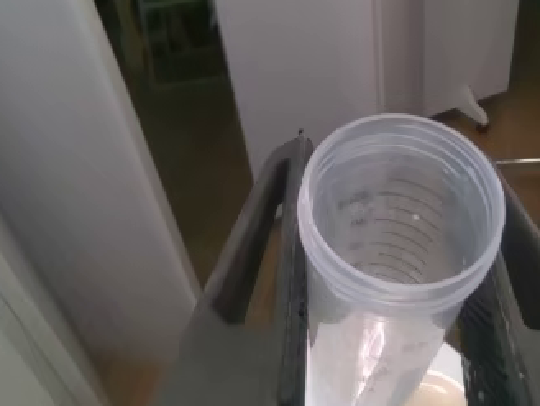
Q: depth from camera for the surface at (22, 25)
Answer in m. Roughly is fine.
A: 0.81 m
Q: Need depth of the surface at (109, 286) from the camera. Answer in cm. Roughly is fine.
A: 118 cm
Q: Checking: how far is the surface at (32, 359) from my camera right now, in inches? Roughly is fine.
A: 35 in
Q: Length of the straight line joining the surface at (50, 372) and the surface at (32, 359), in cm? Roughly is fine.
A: 5 cm
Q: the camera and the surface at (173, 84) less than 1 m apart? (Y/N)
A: N
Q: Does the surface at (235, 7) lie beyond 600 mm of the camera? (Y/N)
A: Y
